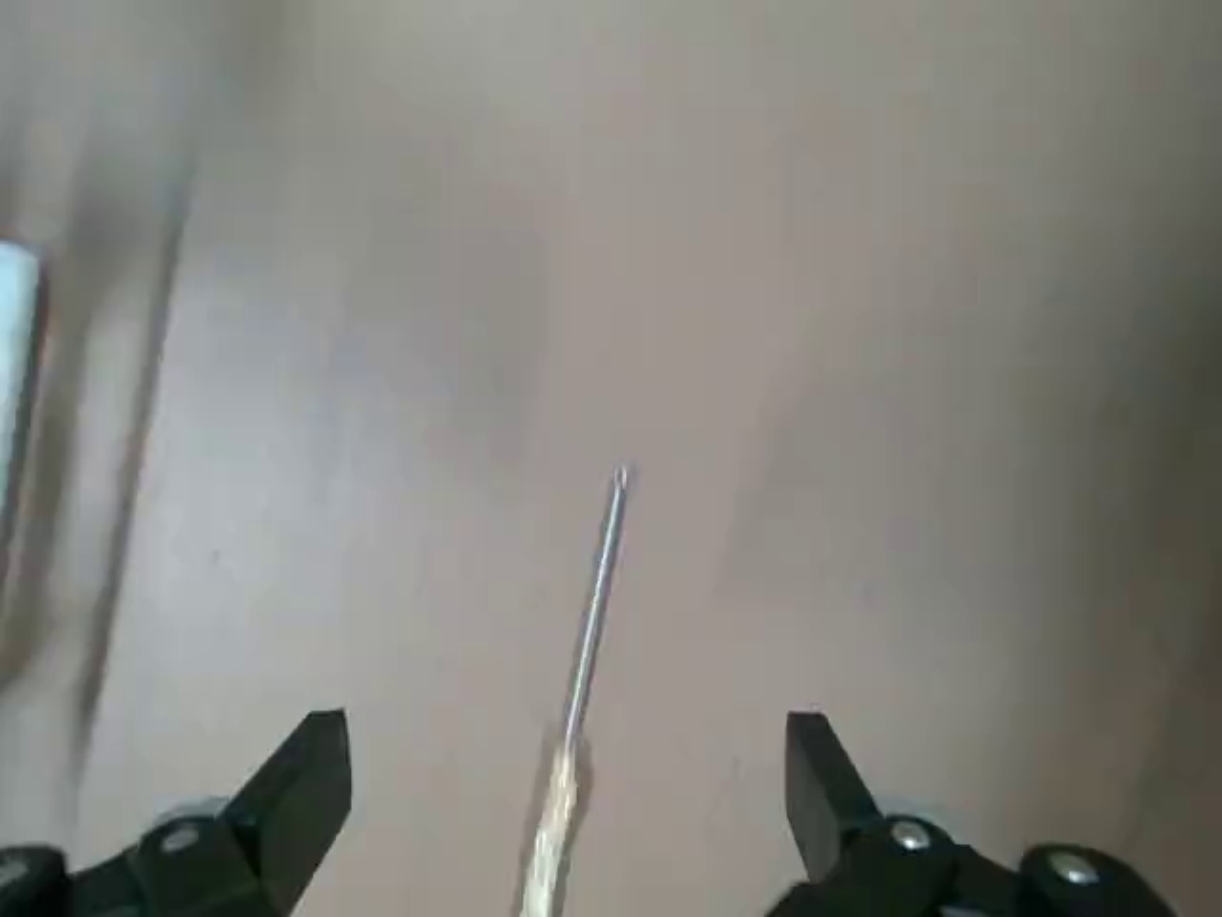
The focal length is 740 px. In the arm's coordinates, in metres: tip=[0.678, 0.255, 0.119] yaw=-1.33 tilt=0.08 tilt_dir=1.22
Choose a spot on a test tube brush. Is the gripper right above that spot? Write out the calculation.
Test tube brush: at (583, 679)
Where the gripper would land: (611, 590)
Gap right in the image ~ -0.011 m
Gap up in the image ~ -0.033 m
Image right, in the arm's axes = (cos(yaw), sin(yaw)) = (cos(-1.33), sin(-1.33)) = (0.238, -0.971)
Image up, in the arm's axes = (-sin(yaw), cos(yaw)) = (0.971, 0.238)
Move = gap right * image right + gap up * image up = -0.011 * (0.238, -0.971) + (-0.033) * (0.971, 0.238) = (-0.035, 0.003) m
Goal = tip + move = (0.678, 0.255) + (-0.035, 0.003) = (0.643, 0.258) m
Length of the move = sqrt((-0.035)**2 + 0.003**2) = 0.035 m
Lined up (within 0.02 m)? 0.035 >= 0.02, so no
